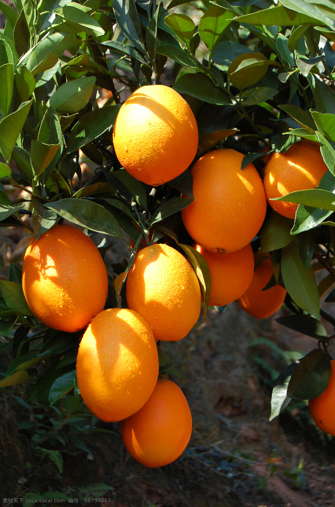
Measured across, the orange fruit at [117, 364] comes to 0.065 meters.
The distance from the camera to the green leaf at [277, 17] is 0.402 meters.
